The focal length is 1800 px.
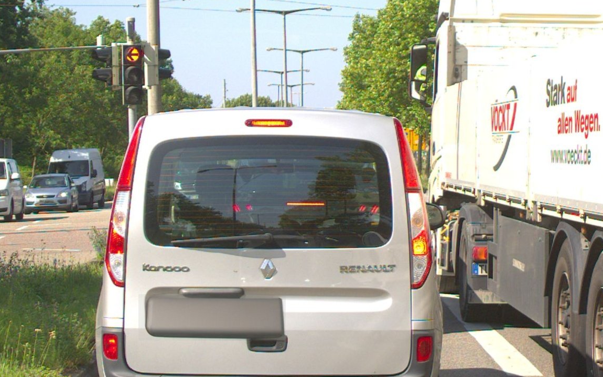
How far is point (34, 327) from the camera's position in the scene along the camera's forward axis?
43.4 feet

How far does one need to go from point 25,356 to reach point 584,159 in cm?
391

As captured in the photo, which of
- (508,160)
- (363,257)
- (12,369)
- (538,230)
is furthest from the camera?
(508,160)

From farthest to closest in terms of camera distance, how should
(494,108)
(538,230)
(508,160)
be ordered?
1. (494,108)
2. (508,160)
3. (538,230)

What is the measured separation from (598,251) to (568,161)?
86cm

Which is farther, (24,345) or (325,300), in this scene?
(24,345)

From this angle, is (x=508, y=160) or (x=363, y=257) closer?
(x=363, y=257)

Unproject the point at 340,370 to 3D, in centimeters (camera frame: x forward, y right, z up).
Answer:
(875, 19, -88)

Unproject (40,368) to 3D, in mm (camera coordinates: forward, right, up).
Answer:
(11059, -1607, -1098)

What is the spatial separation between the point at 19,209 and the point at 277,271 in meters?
43.4

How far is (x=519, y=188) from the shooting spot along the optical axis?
45.7 feet

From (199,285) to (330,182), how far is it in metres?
1.97

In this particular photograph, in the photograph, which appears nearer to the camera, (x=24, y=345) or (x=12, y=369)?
(x=12, y=369)

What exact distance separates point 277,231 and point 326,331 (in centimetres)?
54

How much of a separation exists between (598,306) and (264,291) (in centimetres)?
262

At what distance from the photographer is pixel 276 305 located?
875 centimetres

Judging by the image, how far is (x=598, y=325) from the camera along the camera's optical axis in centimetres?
1096

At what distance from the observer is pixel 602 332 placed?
10.5m

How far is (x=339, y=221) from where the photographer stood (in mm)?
8753

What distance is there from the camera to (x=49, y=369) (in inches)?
429

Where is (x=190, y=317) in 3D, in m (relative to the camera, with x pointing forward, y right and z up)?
(8.92, -0.55, -0.63)

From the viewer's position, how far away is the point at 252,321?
8785mm

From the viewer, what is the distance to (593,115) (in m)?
10.7
